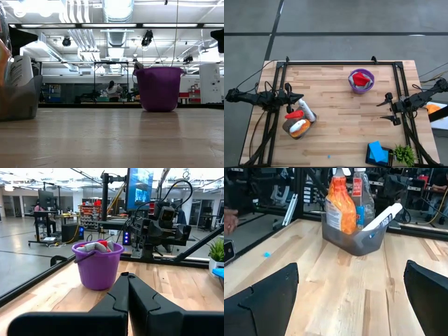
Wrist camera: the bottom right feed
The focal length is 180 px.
### Left or right: where is the grey bin at (354, 238) relative to the jaws?
right

### Gripper aimed at the orange spray bottle at (339, 205), within 0.4 in?
Nope

### By how much should the gripper move forward to bring its tips level with the grey bin at (354, 238), in inches? Leave out the unit.
15.3

### How much more forward travel do the fingers need to be level with the orange spray bottle at (339, 205), in inches? Leave out the unit.
15.9

